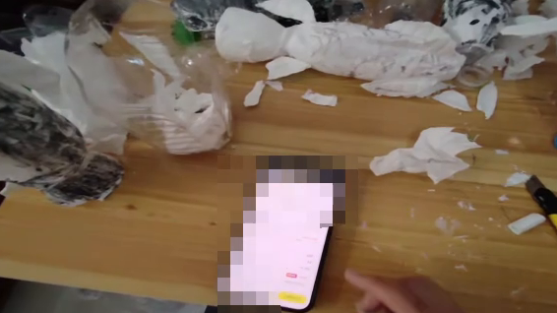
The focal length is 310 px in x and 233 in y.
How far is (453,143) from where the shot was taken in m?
0.271

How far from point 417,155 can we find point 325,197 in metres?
0.100

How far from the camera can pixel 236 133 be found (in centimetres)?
32.8

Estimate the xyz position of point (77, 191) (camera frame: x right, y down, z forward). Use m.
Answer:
(-0.173, 0.041, 0.284)

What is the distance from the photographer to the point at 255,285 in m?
0.252

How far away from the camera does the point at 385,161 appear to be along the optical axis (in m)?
0.279

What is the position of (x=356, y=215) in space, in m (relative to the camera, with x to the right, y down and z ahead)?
(0.073, 0.073, 0.282)

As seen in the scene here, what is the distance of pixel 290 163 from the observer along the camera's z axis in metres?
0.317

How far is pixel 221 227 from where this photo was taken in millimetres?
253

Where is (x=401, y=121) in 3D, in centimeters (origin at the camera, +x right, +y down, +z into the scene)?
(13.0, -4.8, 32.0)

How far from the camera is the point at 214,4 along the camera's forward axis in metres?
0.339

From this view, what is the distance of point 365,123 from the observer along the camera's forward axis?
1.059ft

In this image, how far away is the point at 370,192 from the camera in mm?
288

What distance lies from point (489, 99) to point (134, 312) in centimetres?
100.3

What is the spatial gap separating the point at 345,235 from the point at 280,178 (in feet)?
0.332
